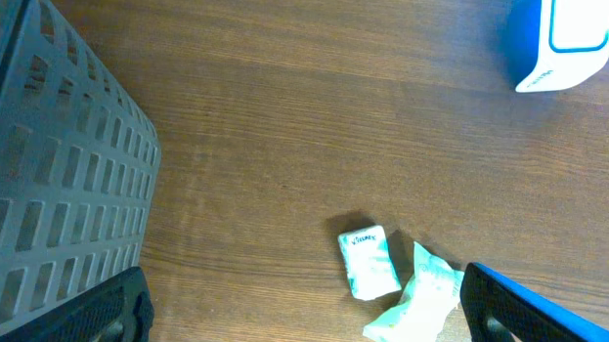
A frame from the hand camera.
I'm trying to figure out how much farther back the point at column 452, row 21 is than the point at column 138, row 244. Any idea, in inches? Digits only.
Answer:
3.1
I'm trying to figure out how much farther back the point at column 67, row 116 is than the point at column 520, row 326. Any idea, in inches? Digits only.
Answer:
5.3
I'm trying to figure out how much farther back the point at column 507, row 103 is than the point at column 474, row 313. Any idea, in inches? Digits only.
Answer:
13.5
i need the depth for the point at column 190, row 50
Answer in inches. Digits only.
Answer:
16.9
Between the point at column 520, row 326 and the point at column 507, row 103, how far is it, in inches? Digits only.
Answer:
17.6
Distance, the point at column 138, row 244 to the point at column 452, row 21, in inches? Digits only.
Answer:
20.0
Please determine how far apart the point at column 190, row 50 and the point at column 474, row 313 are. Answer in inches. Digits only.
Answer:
17.6
